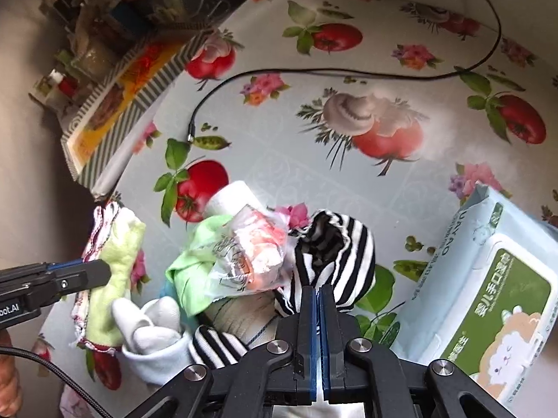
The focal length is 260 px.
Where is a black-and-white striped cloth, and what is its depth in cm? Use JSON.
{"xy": [335, 251], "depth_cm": 14.1}
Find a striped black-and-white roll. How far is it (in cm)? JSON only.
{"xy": [214, 350], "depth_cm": 13.5}
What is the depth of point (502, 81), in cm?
21.7
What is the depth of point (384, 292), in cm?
18.6
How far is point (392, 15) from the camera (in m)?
0.28
